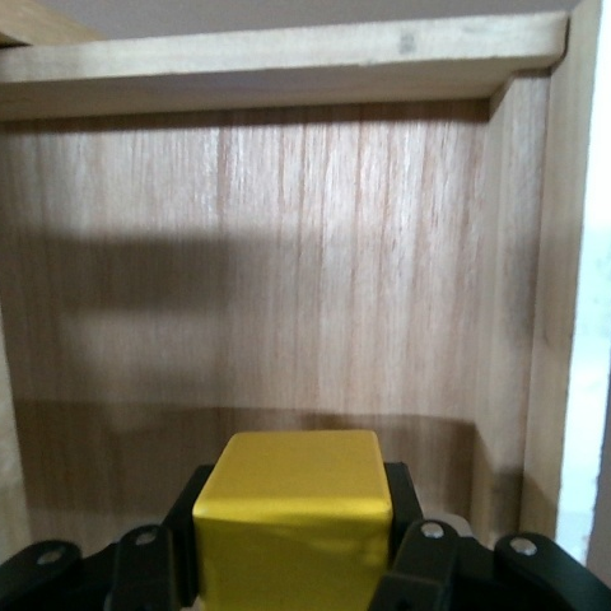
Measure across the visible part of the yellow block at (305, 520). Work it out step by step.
Actual span ~ 4.7 cm
Edge pixels: (194, 520), (391, 520)
Span in the image = 391 - 194 = 197 px
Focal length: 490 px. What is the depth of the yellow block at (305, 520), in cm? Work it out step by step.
Distance = focal length * actual span / span in the image = 490 * 4.7 / 197 = 11.7 cm
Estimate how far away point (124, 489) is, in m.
0.195
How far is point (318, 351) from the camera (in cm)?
17.4
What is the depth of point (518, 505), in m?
0.148
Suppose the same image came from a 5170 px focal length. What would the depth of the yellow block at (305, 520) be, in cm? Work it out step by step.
Distance = focal length * actual span / span in the image = 5170 * 4.7 / 197 = 123.3 cm
